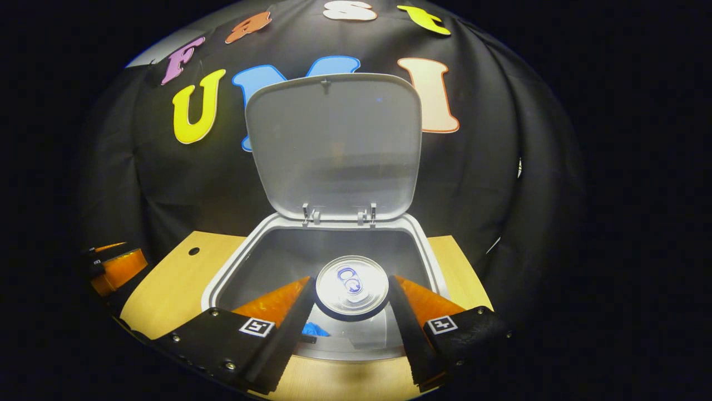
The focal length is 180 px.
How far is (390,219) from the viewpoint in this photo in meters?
0.241

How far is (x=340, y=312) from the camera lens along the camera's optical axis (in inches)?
4.42

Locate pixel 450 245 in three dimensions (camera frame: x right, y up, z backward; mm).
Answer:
(356, -169, -571)

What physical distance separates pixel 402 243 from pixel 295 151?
200mm

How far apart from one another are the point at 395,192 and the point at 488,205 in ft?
1.842

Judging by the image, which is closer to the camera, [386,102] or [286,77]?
[386,102]

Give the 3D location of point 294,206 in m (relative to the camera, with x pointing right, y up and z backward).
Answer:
(-0.087, -0.003, -0.251)

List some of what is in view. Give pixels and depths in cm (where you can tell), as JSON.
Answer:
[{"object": "light wood table", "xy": [167, 278]}, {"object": "can", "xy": [352, 285]}, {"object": "bin", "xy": [255, 234], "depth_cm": 21.9}]

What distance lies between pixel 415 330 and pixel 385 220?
0.182m

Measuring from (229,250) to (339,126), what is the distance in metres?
0.579

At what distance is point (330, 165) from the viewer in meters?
0.206

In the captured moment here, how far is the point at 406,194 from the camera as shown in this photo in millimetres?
223

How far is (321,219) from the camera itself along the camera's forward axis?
254 mm

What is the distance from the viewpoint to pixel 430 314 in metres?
0.079

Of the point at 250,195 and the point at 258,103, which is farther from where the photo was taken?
the point at 250,195

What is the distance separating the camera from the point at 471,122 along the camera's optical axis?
1.381 ft

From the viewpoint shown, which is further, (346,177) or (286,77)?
(286,77)

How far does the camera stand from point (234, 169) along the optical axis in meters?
0.437
